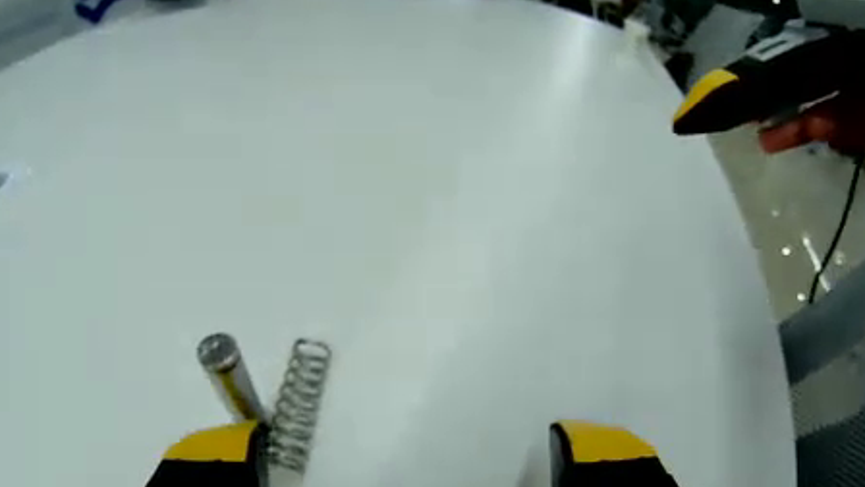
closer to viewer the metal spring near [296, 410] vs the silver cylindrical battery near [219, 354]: the silver cylindrical battery
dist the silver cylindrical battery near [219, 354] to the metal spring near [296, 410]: 2.3 inches
